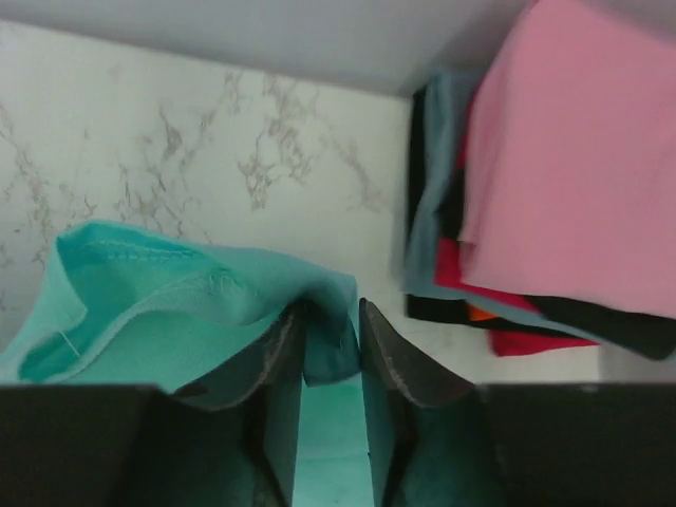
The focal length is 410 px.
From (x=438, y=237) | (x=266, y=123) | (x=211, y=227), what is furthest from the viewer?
(x=266, y=123)

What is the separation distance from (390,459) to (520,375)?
40.3 cm

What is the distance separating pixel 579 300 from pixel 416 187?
173mm

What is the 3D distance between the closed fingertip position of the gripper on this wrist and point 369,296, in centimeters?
25.6

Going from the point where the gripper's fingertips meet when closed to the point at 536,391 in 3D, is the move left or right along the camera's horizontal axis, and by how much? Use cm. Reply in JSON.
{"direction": "right", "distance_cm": 1.9}

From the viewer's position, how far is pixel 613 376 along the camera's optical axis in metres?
0.45

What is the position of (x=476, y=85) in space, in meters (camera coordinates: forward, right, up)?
(0.363, 0.124, 0.150)

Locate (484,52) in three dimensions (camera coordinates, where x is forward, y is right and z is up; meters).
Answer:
(0.365, 0.132, 0.180)

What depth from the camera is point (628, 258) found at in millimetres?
301

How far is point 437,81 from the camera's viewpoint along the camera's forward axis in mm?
394

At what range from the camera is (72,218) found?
35.7 centimetres

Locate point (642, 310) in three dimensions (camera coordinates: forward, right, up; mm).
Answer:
(319, 240, -43)

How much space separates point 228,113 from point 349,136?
0.12 m

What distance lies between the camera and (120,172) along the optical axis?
0.38m

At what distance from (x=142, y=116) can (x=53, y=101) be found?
77mm

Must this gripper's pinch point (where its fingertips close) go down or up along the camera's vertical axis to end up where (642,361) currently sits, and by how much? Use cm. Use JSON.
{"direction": "down", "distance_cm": 9.8}

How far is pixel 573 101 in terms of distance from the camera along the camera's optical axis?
0.965 feet

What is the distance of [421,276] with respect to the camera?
36.2 cm

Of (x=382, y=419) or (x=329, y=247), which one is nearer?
(x=382, y=419)

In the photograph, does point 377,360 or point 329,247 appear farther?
point 329,247

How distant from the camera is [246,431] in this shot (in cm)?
5.7

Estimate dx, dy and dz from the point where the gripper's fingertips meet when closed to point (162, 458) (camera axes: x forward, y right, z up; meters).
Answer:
(-0.111, -0.014, 0.002)

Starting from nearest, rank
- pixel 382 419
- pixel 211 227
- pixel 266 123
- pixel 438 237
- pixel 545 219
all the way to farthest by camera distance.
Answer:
pixel 382 419 → pixel 545 219 → pixel 438 237 → pixel 211 227 → pixel 266 123

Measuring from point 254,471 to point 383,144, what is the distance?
0.41 meters

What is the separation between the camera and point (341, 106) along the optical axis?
441mm

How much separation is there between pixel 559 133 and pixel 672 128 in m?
0.10

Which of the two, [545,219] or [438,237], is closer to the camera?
[545,219]
